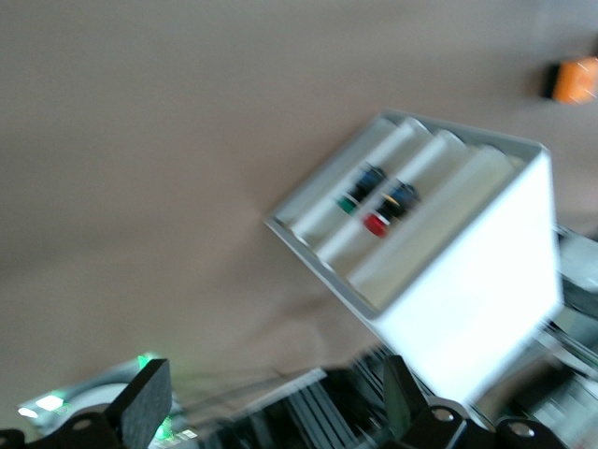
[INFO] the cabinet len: 43.6 centimeters
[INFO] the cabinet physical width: 28.0 centimeters
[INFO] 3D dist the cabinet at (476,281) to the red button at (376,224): 14.1 centimeters
